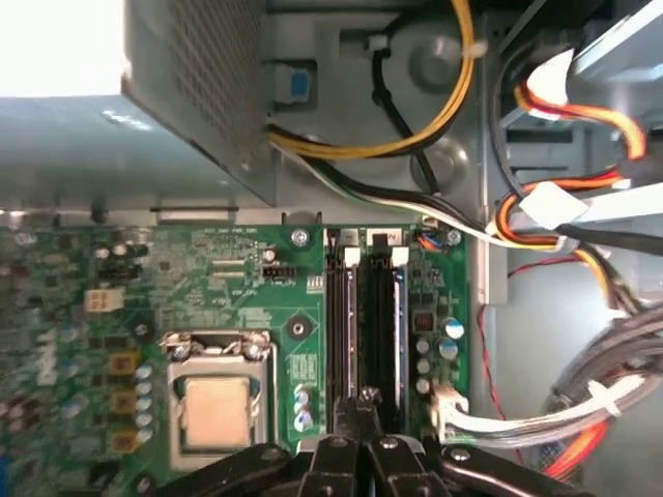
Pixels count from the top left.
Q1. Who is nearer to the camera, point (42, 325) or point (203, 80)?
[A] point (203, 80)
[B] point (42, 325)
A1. A

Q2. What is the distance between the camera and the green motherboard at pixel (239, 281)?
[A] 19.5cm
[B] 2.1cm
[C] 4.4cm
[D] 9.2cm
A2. A

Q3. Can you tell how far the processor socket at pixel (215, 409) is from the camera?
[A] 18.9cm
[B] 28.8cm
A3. A

